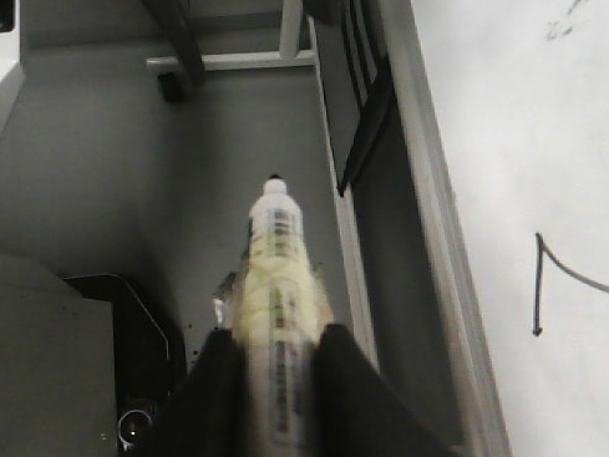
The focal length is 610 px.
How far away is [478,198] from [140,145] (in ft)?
3.477

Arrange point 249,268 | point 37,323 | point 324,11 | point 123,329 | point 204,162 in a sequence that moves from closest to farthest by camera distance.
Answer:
point 249,268
point 324,11
point 37,323
point 123,329
point 204,162

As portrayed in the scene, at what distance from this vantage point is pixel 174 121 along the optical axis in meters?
1.279

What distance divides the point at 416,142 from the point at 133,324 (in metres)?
0.758

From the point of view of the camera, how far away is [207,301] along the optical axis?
1141mm

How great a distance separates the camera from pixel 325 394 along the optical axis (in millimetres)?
97

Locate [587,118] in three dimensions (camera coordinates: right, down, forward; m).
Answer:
(0.121, -0.047, 0.268)

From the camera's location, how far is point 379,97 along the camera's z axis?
1.814ft

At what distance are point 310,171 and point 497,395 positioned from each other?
0.968 metres

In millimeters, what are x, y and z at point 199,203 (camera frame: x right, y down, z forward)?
(-209, -50, 1211)

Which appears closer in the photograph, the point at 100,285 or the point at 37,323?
the point at 37,323

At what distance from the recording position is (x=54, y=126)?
1272 millimetres

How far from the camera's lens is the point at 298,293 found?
0.413 feet

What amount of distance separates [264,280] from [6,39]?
16.04 inches

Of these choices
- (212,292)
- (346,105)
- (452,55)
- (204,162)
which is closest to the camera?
(452,55)

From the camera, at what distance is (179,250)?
3.862 ft

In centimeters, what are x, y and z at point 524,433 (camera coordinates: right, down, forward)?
(9.4, 8.8, 27.1)

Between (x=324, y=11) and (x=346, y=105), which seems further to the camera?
(x=346, y=105)

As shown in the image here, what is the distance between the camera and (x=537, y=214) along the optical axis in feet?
0.917

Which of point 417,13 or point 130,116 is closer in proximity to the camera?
point 417,13

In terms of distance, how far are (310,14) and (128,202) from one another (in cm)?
104.8

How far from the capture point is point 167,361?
0.979 metres

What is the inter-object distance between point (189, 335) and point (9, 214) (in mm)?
446
